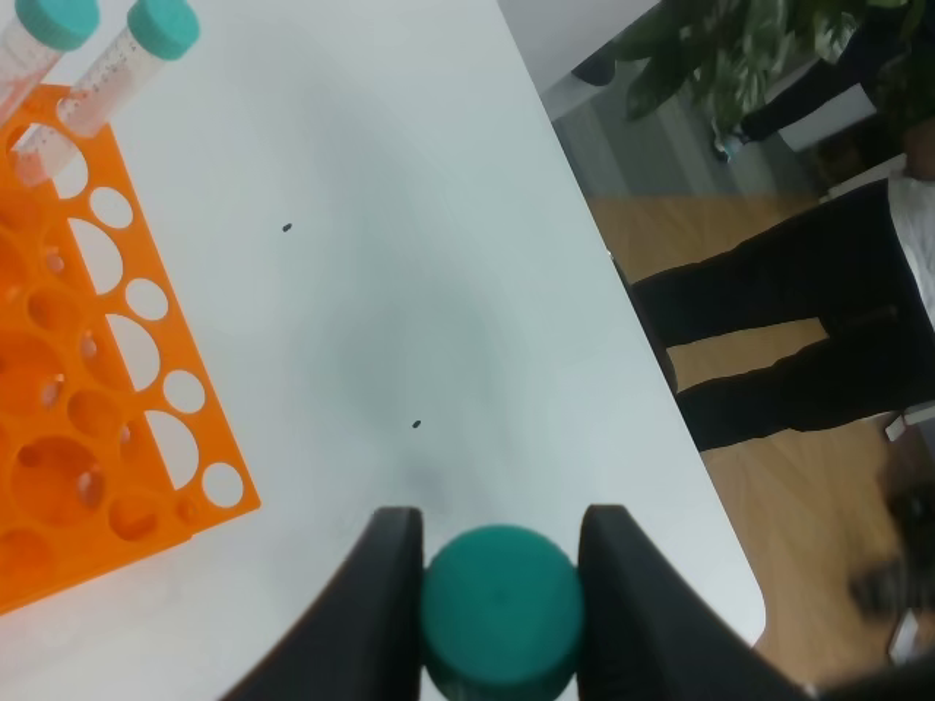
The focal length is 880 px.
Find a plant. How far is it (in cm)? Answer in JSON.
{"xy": [731, 60], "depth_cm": 166.0}
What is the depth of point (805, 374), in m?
1.53
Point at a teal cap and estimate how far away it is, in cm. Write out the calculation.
Position in the image: (500, 605)
Opposite edges: (421, 612), (583, 612)
Size in pixels = 583 - 421 = 162 px
Real size ≈ 2.0 cm
Depth = focal length · real size / size in pixels = 880 · 2.0 / 162 = 10.9 cm
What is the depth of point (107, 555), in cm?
27.7
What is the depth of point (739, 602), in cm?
68.1
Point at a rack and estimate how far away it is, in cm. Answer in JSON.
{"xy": [88, 440], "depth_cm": 28.6}
